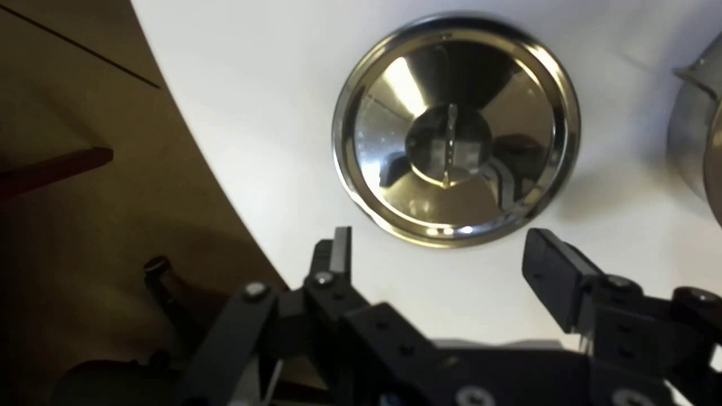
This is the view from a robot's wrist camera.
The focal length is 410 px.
(1) From this vantage point, how far off is the spot at x=576, y=224?
Solution: 7.2 inches.
(2) What depth would a depth sensor at the camera report for the spot at x=289, y=102?
Solution: 7.4 inches.
(3) Which one's nearer, the spot at x=393, y=64 or the spot at x=451, y=343?
Solution: The spot at x=393, y=64.
(4) Roughly how much farther back than the spot at x=657, y=254 is the spot at x=118, y=167?
Solution: 39.6 inches.
(5) At what distance from the camera does the spot at x=665, y=200 appear?
Solution: 6.8 inches.
(6) Work out how far the spot at x=393, y=64 is from the spot at x=657, y=254.
Solution: 5.6 inches.
